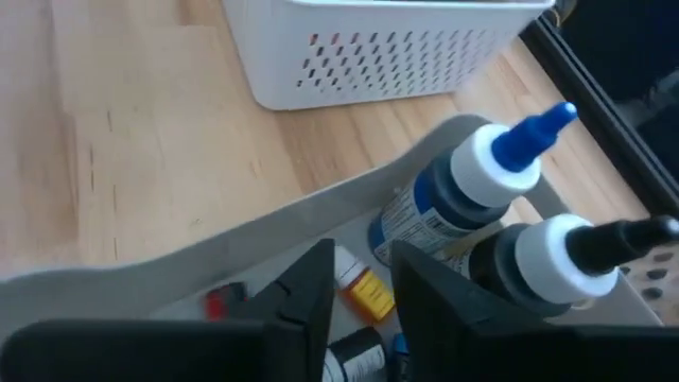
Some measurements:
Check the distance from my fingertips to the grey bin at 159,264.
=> Distance is 7.1 centimetres.
